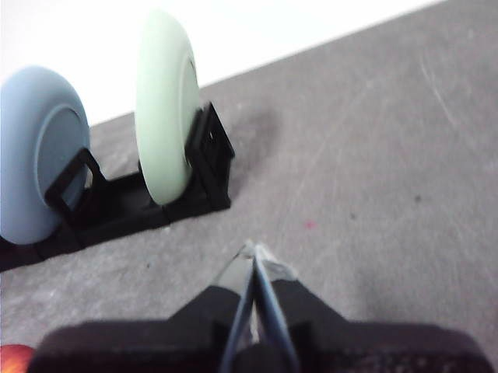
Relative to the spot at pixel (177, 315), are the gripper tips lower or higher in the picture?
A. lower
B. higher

B

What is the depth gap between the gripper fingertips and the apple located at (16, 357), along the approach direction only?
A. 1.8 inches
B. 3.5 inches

A

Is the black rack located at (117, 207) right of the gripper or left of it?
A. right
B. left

B

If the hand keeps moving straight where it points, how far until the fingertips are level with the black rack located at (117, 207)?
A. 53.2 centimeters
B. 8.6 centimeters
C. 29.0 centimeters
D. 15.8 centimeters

C

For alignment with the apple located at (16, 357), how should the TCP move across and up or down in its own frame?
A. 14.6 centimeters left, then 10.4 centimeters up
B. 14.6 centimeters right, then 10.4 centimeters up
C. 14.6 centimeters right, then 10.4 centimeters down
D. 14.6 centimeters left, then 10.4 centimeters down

D

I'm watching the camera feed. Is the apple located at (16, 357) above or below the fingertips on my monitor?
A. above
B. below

B

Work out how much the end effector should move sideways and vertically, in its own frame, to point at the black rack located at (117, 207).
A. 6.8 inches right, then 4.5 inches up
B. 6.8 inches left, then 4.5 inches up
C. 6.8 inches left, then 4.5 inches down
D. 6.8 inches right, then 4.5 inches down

C

